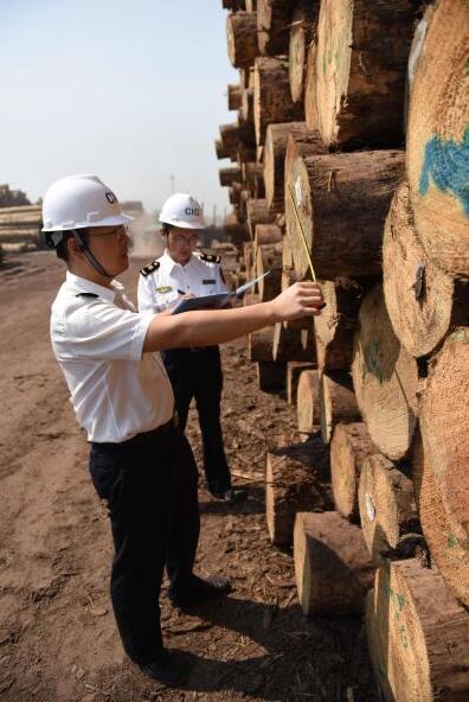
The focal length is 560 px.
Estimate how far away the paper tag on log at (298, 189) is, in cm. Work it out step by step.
Endpoints: (297, 177), (299, 204)
True span: about 11.0 cm
Span in the image = sqrt((299 - 297)^2 + (204 - 177)^2) = 27 px
Distance from the camera = focal length * true span / span in the image = 560 * 11.0 / 27 = 228.1 cm
